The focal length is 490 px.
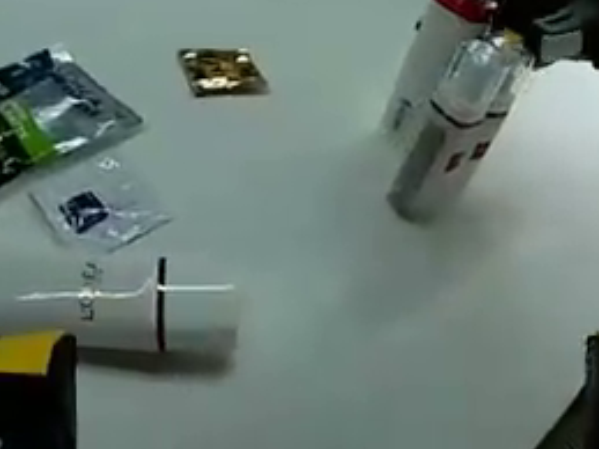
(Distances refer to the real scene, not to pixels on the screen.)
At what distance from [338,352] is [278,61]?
278 millimetres

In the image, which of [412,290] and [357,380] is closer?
[357,380]

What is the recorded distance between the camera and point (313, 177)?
1.085 ft

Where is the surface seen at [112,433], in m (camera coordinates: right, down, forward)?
(-0.081, 0.094, 0.189)

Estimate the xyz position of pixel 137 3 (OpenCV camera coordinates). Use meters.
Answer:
(-0.166, -0.212, 0.433)

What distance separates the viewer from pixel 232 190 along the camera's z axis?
304 mm

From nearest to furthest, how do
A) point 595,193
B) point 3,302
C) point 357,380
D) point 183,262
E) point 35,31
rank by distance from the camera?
point 3,302 < point 357,380 < point 183,262 < point 35,31 < point 595,193

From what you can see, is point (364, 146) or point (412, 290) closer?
point (412, 290)

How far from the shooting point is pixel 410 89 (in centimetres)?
33.7

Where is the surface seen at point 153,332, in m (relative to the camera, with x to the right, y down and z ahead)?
(-0.062, 0.048, 0.203)

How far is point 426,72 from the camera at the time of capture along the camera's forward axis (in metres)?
0.32

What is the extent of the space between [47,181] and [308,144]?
0.18 m

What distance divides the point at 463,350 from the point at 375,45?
35.5 centimetres

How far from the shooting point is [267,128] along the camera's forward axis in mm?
353

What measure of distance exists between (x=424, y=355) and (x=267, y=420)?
0.09 m

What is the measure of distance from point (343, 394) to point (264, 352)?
0.04 meters

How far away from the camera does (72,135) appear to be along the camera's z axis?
292mm

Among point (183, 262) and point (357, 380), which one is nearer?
point (357, 380)

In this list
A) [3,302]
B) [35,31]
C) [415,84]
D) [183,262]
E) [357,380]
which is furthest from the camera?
[35,31]

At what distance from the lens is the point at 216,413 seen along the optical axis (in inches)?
8.24

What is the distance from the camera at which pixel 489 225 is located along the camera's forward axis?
34.0 centimetres

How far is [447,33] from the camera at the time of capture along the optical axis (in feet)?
0.97

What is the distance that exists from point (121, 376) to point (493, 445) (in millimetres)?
184
